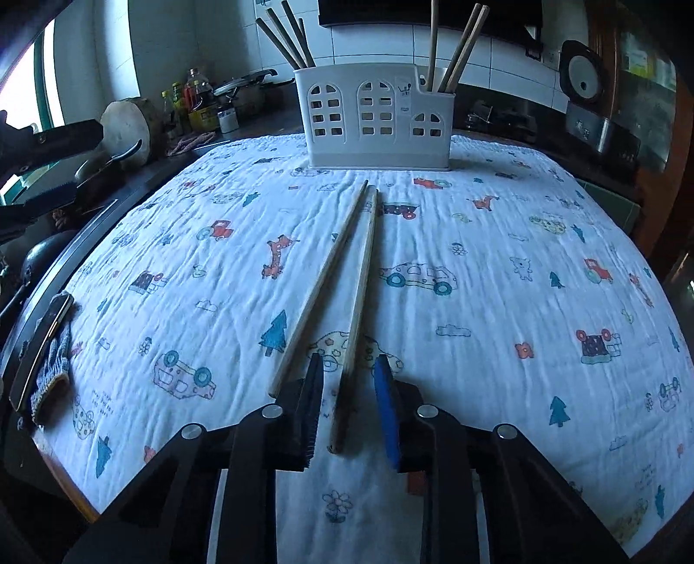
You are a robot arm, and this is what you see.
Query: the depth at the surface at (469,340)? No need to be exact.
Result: 14 centimeters
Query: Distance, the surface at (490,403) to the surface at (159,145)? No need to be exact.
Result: 106 centimeters
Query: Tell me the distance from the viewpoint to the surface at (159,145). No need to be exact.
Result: 65 centimeters
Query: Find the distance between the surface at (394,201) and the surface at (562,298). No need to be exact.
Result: 18 centimeters
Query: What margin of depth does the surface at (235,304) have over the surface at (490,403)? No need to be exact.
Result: 6 centimeters
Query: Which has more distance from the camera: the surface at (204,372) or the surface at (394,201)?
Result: the surface at (394,201)
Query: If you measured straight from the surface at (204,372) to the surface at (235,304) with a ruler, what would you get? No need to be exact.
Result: 5 centimeters
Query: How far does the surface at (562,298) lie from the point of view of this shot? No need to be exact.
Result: 15 centimeters
